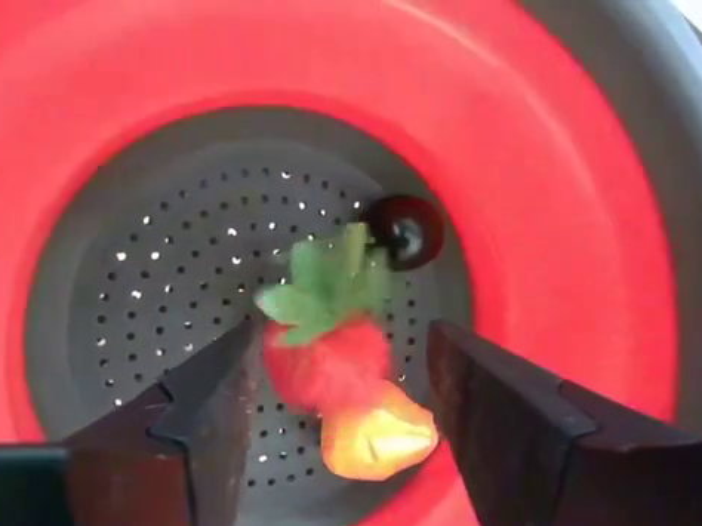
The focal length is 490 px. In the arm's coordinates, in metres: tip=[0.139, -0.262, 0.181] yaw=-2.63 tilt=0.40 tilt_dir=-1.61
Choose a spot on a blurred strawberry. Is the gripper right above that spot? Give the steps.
Blurred strawberry: pixel (333, 363)
Going straight down, the gripper lands at: (319, 324)
Offset right in the image ≈ 0.004 m
Offset up in the image ≈ -0.010 m
Image right, in the arm's axes = (cos(yaw), sin(yaw)) = (cos(-2.63), sin(-2.63)) = (-0.872, -0.490)
Image up, in the arm's axes = (-sin(yaw), cos(yaw)) = (0.490, -0.872)
Move = offset right × image right + offset up × image up = 0.004 × (-0.872, -0.490) + (-0.010) × (0.490, -0.872) = (-0.008, 0.007) m
Target = tip + move = (0.139, -0.262) + (-0.008, 0.007) = (0.131, -0.255) m
Length of the move = √((-0.008)² + 0.007²) = 0.011 m
Lined up (within 0.02 m)? 0.011 < 0.02, so yes
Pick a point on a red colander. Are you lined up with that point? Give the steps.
Red colander: pixel (61, 148)
Going straight down, the gripper lands at: (319, 324)
Offset right in the image ≈ -0.065 m
Offset up in the image ≈ 0.044 m
Image right, in the arm's axes = (cos(yaw), sin(yaw)) = (cos(-2.63), sin(-2.63)) = (-0.872, -0.490)
Image up, in the arm's axes = (-sin(yaw), cos(yaw)) = (0.490, -0.872)
Move = offset right × image right + offset up × image up = -0.065 × (-0.872, -0.490) + 0.044 × (0.490, -0.872) = (0.078, -0.007) m
Target = tip + move = (0.139, -0.262) + (0.078, -0.007) = (0.217, -0.269) m
Length of the move = √(0.078² + (-0.007)²) = 0.078 m
Lined up (within 0.02 m)? 0.078 ≥ 0.02, so no
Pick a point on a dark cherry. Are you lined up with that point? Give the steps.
Dark cherry: pixel (408, 228)
Going straight down, the gripper lands at: (319, 324)
Offset right in the image ≈ 0.029 m
Offset up in the image ≈ 0.029 m
Image right, in the arm's axes = (cos(yaw), sin(yaw)) = (cos(-2.63), sin(-2.63)) = (-0.872, -0.490)
Image up, in the arm's axes = (-sin(yaw), cos(yaw)) = (0.490, -0.872)
Move = offset right × image right + offset up × image up = 0.029 × (-0.872, -0.490) + 0.029 × (0.490, -0.872) = (-0.011, -0.039) m
Target = tip + move = (0.139, -0.262) + (-0.011, -0.039) = (0.128, -0.301) m
Length of the move = √((-0.011)² + (-0.039)²) = 0.041 m
Lined up (within 0.02 m)? 0.041 ≥ 0.02, so no
